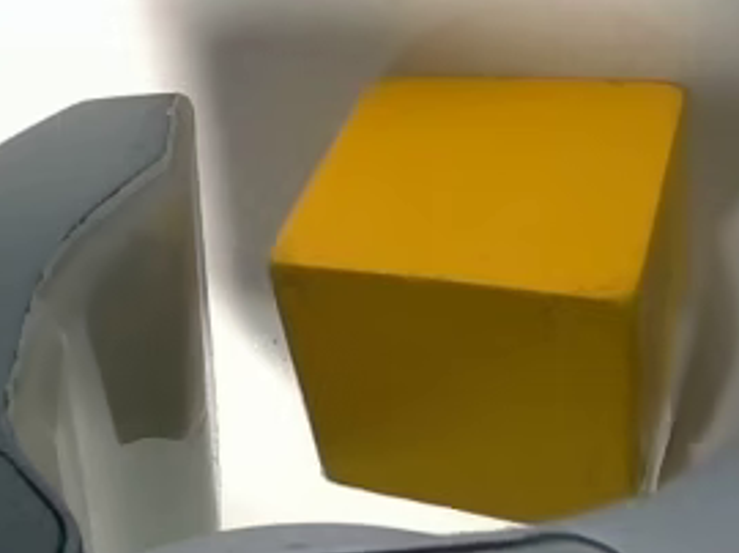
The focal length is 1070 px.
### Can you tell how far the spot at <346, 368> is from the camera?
~0.122 m

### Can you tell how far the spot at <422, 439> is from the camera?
~0.125 m

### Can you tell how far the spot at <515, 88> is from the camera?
~0.140 m

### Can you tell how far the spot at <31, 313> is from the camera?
~0.082 m

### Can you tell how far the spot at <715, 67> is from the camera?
~0.135 m

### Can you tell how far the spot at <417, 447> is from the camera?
~0.127 m

